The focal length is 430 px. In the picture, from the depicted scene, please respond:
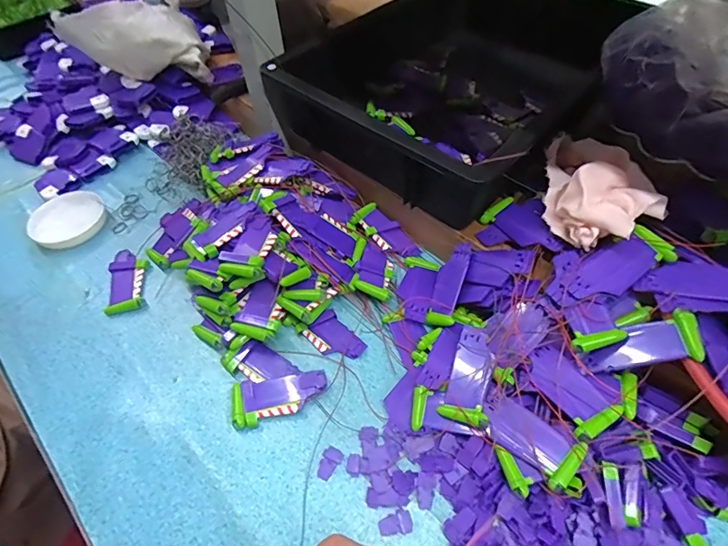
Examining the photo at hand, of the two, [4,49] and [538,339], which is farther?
[4,49]

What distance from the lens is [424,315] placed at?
45.0 cm

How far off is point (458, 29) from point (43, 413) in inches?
30.70

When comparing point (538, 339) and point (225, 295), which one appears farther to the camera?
point (225, 295)

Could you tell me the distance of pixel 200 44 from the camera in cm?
64.6

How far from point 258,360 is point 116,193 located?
14.63 inches

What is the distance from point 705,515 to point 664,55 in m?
0.432

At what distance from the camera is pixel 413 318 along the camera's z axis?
17.77 inches

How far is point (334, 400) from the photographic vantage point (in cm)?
41.1

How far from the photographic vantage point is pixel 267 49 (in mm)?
500

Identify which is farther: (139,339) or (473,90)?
(473,90)

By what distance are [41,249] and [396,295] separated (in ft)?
1.480

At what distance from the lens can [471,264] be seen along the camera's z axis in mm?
446

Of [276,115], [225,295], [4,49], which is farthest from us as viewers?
[4,49]

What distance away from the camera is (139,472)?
38.4 cm

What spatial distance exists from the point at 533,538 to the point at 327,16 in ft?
2.466

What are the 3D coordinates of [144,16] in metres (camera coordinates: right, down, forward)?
(-0.311, -0.364, 0.615)

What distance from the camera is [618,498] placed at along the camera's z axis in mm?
323

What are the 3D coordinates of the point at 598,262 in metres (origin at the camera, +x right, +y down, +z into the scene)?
(0.206, -0.009, 0.381)

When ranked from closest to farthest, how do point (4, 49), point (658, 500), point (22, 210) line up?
point (658, 500), point (22, 210), point (4, 49)

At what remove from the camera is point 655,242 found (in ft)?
1.223

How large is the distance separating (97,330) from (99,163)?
300 mm

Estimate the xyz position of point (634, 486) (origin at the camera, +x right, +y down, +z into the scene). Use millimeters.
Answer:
(208, 164, 333)
